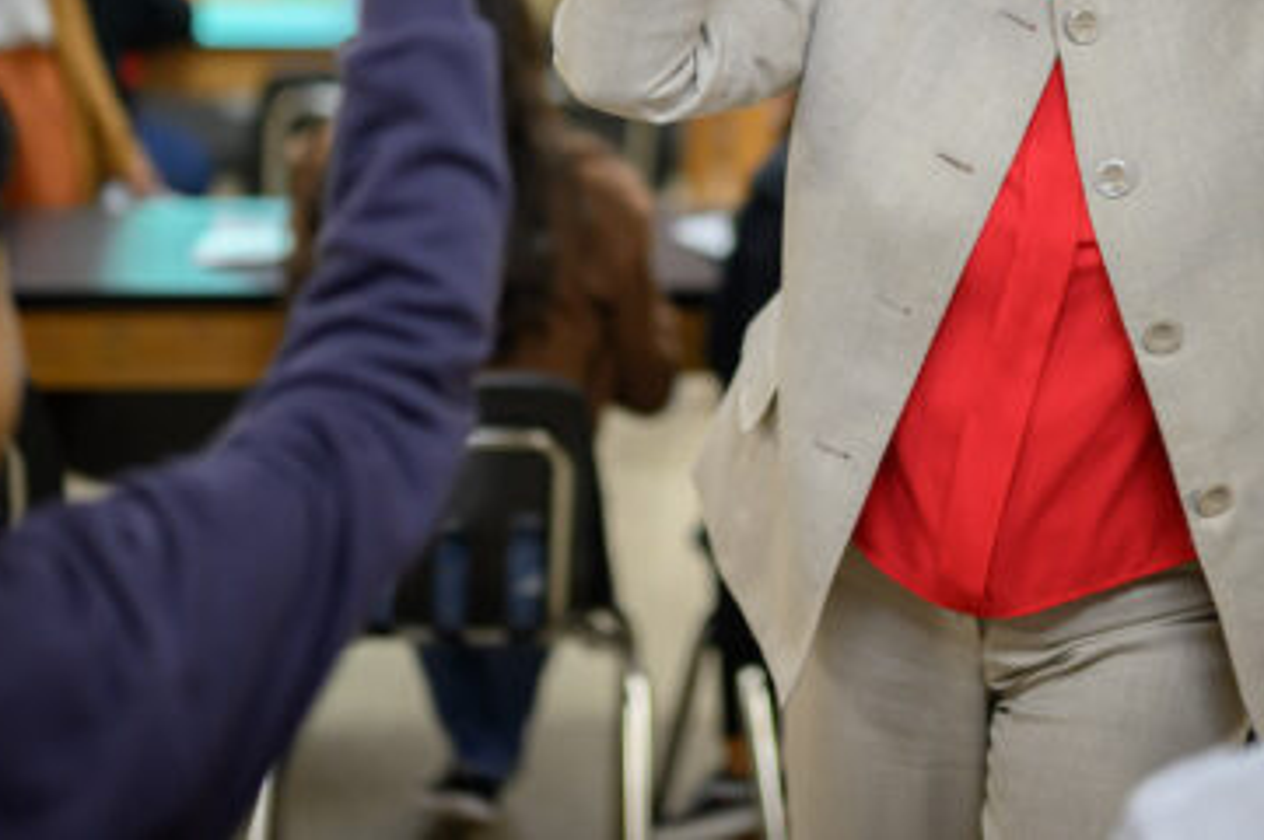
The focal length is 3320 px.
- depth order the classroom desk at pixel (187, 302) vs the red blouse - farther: classroom desk
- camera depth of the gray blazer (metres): 2.2
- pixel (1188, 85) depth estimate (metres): 2.2
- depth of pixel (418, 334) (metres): 1.8
